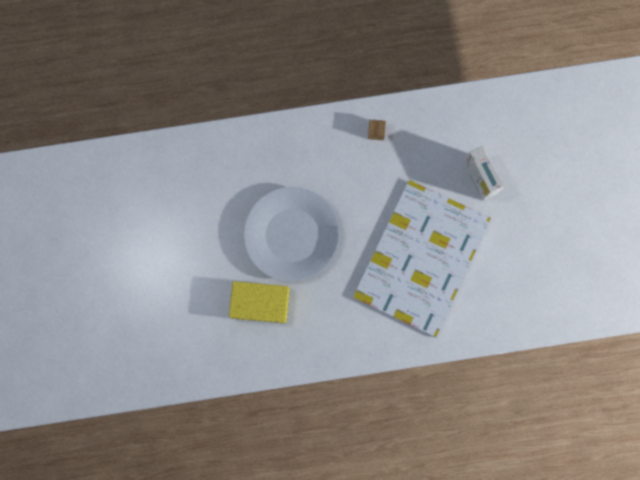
<question>Report the point-to-point distance between point (418, 375) and the cube near (376, 129). A rough figure will do.</question>
<answer>distance from point (418, 375) to the cube near (376, 129) is roughly 0.8 m</answer>
<question>At what distance from the camera does the cube near (376, 129) appear? A rough figure will do.</question>
<answer>From the lens, the cube near (376, 129) is about 1.4 m away.</answer>
<question>Depth to point (100, 389), please. A rough figure will do.</question>
<answer>From the viewpoint of this photo, point (100, 389) is 1.4 m away.</answer>
